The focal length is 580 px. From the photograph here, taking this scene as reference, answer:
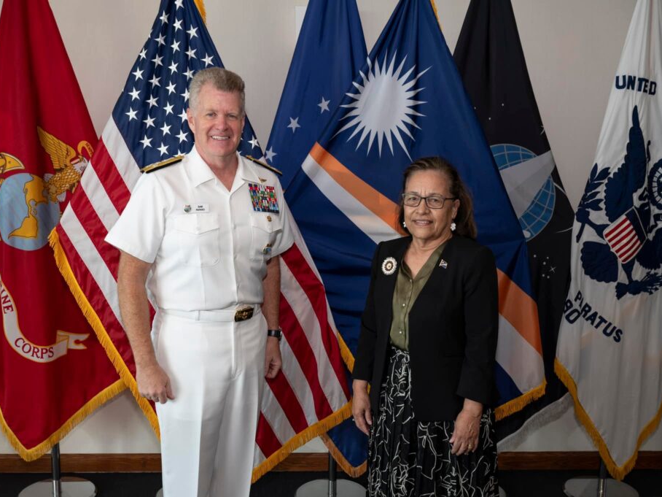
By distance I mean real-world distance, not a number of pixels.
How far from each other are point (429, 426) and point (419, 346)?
23cm

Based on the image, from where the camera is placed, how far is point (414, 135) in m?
2.36

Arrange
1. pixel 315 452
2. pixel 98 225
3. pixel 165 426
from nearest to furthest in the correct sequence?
pixel 165 426 < pixel 98 225 < pixel 315 452

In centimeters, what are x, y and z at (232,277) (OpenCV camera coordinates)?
(-30, 9, 174)

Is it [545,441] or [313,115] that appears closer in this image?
[313,115]

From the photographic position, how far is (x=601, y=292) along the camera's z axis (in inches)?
98.4

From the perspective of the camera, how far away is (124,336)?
2225 millimetres

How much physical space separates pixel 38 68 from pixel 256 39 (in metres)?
1.00

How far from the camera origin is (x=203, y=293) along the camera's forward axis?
1691 mm

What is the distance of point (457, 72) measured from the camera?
92.0 inches

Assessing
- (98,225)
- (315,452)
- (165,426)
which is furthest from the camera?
(315,452)

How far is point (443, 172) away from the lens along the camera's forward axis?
5.48 feet

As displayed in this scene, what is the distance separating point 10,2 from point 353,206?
160 cm

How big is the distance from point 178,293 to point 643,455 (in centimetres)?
268

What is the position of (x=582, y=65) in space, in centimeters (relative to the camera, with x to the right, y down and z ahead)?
(127, -93, 292)

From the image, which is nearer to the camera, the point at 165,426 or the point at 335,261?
the point at 165,426

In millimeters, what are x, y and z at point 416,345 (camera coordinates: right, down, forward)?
(237, 268, 1599)

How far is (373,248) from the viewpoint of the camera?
2.40 meters

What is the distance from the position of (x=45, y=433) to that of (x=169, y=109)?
1.44 m

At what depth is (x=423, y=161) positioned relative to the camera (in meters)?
1.69

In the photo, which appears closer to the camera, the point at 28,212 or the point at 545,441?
the point at 28,212

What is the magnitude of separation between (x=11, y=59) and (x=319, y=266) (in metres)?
1.49

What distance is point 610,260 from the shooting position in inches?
97.8
